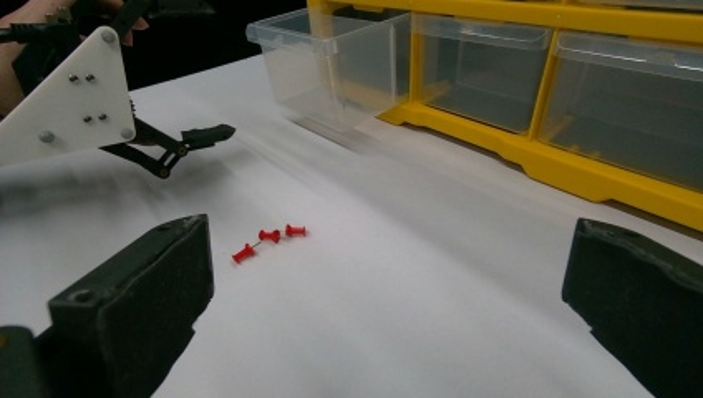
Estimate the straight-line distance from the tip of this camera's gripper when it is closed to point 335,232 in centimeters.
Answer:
14.1

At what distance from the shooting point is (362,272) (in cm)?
22.0

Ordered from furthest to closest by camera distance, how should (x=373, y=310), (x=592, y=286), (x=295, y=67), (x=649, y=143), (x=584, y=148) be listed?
(x=295, y=67) → (x=584, y=148) → (x=649, y=143) → (x=373, y=310) → (x=592, y=286)

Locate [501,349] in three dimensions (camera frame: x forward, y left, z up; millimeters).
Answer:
(174, -73, -73)

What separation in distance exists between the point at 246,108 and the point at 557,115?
0.340 m

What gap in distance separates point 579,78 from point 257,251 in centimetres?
24.2

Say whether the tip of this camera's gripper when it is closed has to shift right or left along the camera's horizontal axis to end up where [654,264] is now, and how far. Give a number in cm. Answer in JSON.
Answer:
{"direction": "right", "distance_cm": 5.0}

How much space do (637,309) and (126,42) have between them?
0.304 m

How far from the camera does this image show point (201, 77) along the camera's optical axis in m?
0.566

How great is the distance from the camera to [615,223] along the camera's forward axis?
23.5 centimetres

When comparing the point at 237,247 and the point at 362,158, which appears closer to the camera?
the point at 237,247

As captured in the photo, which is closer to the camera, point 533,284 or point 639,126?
point 533,284

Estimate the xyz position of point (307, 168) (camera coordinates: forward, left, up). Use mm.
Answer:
(322, 39, 27)

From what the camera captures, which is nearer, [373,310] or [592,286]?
[592,286]

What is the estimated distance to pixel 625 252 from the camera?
75 mm

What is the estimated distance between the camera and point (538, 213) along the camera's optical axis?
24.8cm

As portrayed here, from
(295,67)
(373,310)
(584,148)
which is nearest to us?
(373,310)

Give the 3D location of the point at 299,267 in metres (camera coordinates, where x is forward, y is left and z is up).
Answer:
(0.228, 0.033, -0.044)

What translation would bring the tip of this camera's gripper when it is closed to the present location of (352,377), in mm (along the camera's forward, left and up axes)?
(57, 8, -78)

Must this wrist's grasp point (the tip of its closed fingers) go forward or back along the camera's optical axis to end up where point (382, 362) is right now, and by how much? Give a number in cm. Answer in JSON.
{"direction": "forward", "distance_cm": 6.2}

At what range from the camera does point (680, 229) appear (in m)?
0.224

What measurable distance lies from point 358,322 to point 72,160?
36.5 cm

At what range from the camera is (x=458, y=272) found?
0.214m

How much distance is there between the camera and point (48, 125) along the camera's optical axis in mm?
212

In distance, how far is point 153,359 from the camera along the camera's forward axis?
0.215ft

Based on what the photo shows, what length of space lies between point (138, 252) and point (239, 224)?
0.670 feet

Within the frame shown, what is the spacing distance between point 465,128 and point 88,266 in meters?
0.307
